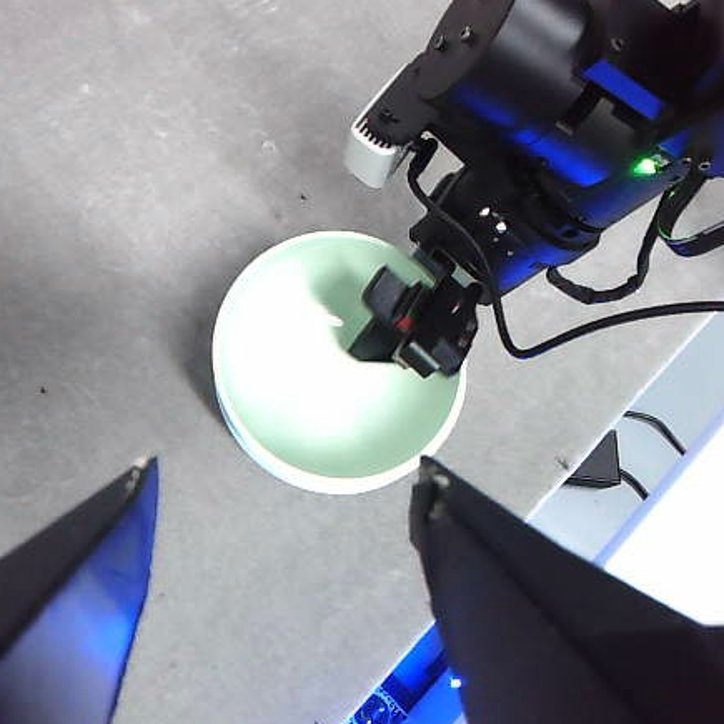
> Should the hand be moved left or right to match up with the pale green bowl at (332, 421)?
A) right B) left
A
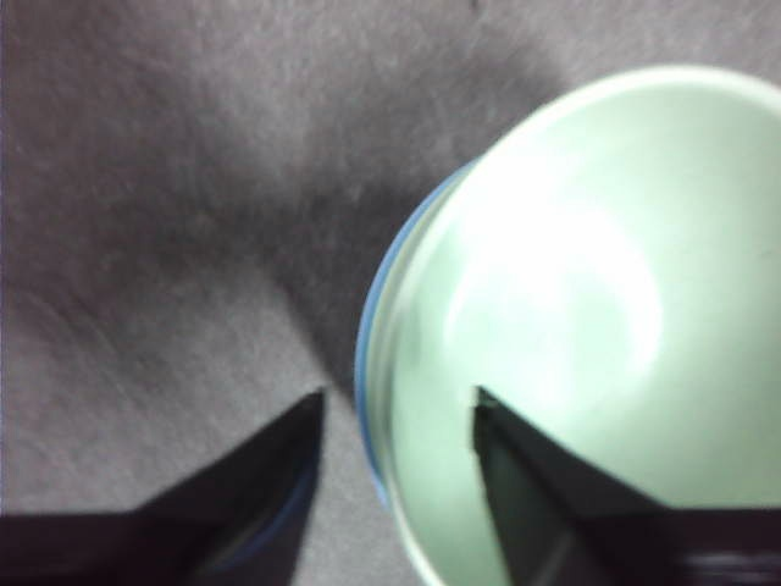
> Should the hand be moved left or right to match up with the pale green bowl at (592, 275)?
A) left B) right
B
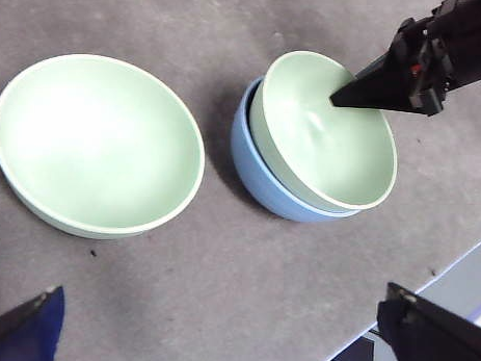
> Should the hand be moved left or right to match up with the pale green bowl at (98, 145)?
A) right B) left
B
